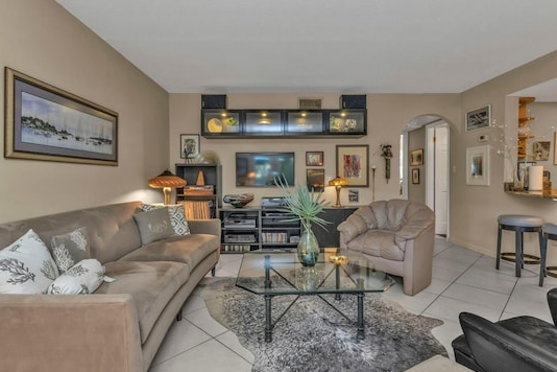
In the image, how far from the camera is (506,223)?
138 inches

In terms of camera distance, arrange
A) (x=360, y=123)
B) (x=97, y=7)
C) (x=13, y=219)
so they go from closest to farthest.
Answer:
1. (x=13, y=219)
2. (x=97, y=7)
3. (x=360, y=123)

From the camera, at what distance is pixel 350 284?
2043mm

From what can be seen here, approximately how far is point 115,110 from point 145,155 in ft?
2.63

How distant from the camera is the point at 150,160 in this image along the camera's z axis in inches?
156

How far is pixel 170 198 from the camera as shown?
4240 mm

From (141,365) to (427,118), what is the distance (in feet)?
19.8

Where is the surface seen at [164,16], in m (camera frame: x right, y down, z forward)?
(-1.00, -1.47, 2.49)

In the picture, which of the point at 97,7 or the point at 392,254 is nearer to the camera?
the point at 97,7

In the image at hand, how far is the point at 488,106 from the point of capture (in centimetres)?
427

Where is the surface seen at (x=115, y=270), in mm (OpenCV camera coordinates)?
(-1224, 632, 2044)

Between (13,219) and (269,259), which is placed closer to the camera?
(13,219)

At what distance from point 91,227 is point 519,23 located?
4250 mm

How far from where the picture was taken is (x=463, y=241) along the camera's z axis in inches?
187

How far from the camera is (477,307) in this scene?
254cm

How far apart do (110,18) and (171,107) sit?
2.19m

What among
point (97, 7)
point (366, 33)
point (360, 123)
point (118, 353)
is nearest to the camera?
point (118, 353)

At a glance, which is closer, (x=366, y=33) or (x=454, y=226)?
(x=366, y=33)

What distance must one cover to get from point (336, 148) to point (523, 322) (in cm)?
361

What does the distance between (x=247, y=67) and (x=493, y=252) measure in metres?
4.39

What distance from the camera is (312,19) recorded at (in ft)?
8.47

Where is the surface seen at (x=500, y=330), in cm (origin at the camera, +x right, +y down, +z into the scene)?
(91, 60, 115)

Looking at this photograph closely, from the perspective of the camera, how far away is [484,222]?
4352mm
